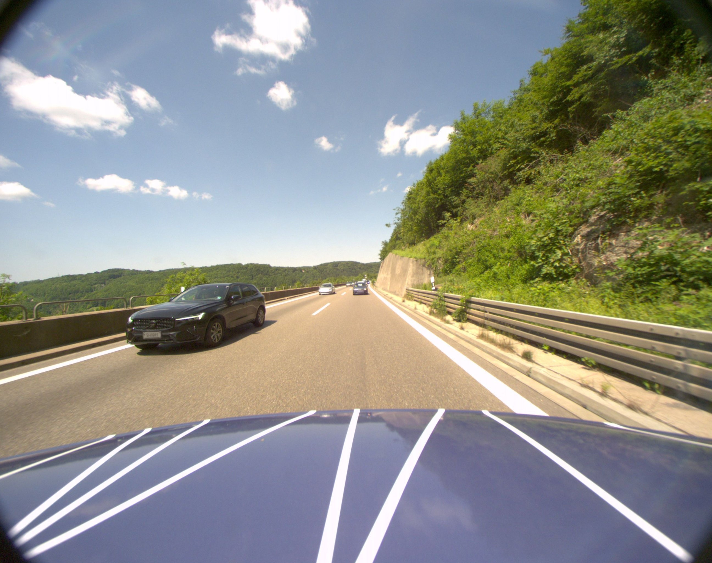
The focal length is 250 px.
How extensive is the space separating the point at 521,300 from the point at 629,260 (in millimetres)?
2676

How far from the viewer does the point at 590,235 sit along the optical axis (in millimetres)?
6921

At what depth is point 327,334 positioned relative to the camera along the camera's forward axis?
7816 mm

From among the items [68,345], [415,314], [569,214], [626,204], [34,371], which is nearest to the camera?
[34,371]

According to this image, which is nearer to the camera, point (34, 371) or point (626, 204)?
point (34, 371)

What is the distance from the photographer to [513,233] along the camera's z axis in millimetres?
11942

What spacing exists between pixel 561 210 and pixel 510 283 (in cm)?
325

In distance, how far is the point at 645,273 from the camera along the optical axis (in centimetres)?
519

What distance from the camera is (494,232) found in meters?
14.8

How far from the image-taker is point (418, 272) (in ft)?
61.0

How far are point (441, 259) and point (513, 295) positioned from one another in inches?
406

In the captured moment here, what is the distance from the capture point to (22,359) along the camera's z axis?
18.5 feet

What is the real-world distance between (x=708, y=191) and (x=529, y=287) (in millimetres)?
4320

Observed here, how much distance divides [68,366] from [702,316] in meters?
11.6

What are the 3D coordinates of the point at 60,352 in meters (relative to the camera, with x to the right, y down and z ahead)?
(-7.44, 1.71, 6.26)

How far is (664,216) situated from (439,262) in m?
12.7

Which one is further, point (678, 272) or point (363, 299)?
point (363, 299)

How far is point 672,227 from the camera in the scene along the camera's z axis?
17.6 feet

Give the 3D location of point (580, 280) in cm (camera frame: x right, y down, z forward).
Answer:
(645, -11, 724)

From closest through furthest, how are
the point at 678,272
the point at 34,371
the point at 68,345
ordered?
the point at 678,272 → the point at 34,371 → the point at 68,345

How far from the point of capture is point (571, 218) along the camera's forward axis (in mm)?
8133

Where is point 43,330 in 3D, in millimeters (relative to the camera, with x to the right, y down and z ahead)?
(-7579, 1110, 6042)

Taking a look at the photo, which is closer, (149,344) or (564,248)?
(149,344)
